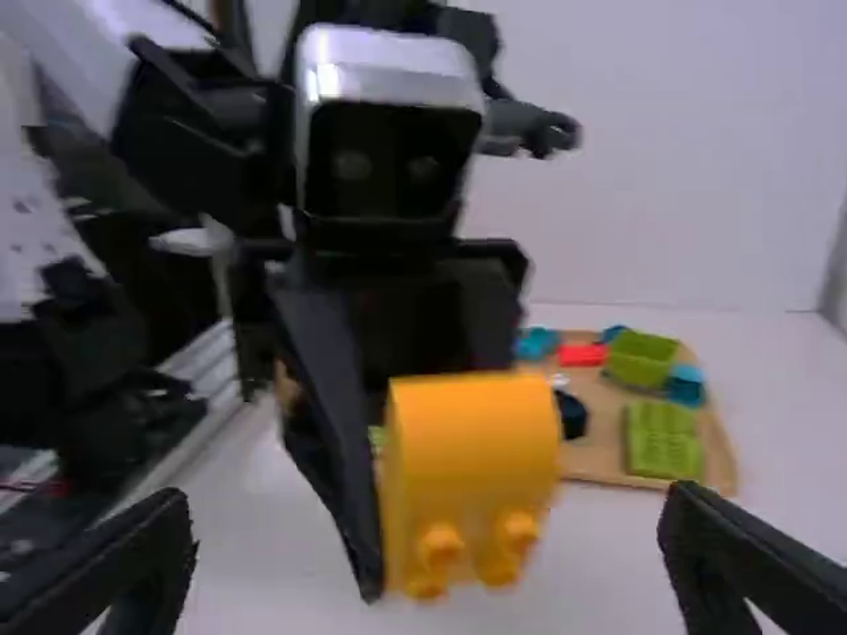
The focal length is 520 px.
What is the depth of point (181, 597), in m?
0.09
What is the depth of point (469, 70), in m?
0.12
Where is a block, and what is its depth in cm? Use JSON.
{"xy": [473, 458], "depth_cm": 9.4}
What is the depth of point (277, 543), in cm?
40.0
